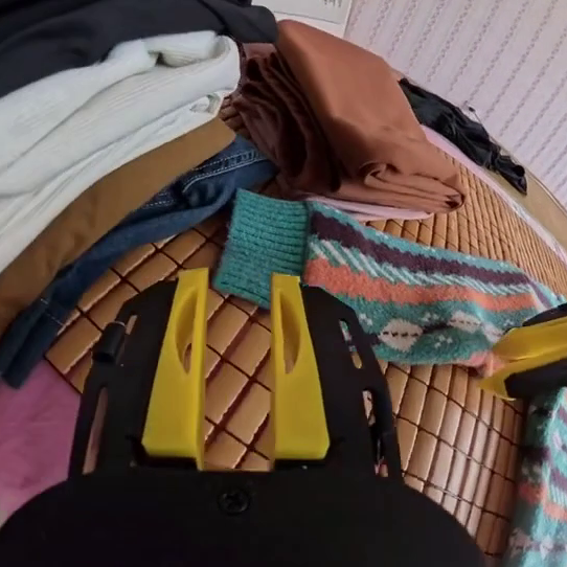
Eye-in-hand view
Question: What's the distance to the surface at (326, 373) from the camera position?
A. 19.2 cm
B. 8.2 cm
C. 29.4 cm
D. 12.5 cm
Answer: B

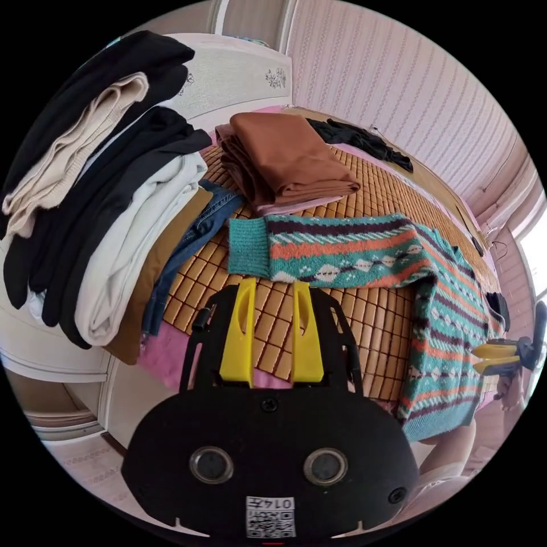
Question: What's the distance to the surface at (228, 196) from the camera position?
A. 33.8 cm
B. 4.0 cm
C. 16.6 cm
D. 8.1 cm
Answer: A

